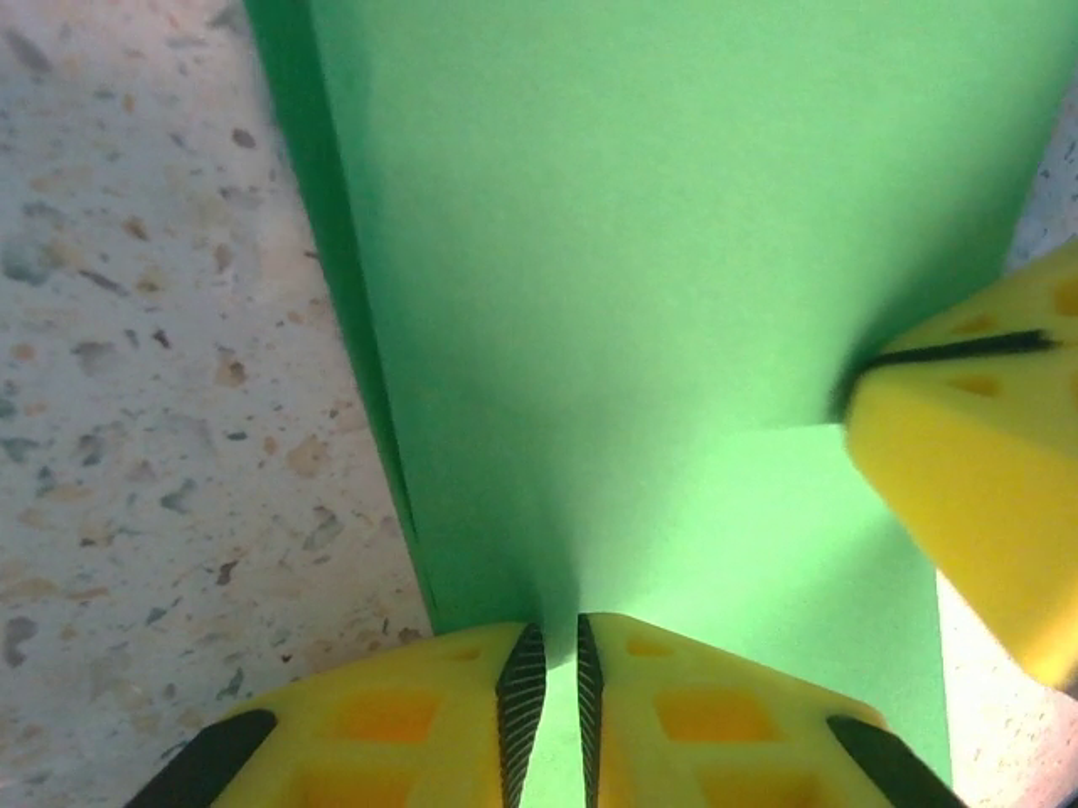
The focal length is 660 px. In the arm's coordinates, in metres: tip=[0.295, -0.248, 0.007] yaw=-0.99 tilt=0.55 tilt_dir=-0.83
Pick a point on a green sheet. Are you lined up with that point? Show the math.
Green sheet: at (642, 217)
Going straight down, the gripper lands at: (547, 643)
Gap right in the image: about 0.012 m
Gap up in the image: about 0.058 m
Image right, in the arm's axes = (cos(yaw), sin(yaw)) = (cos(-0.99), sin(-0.99)) = (0.549, -0.836)
Image up, in the arm's axes = (-sin(yaw), cos(yaw)) = (0.836, 0.549)
Move = gap right * image right + gap up * image up = 0.012 * (0.549, -0.836) + 0.058 * (0.836, 0.549) = (0.055, 0.022) m
Target = tip + move = (0.295, -0.248) + (0.055, 0.022) = (0.350, -0.226) m
Distance to move = sqrt(0.055^2 + 0.022^2) = 0.059 m
Lined up (within 0.02 m)? 0.059 >= 0.02, so no
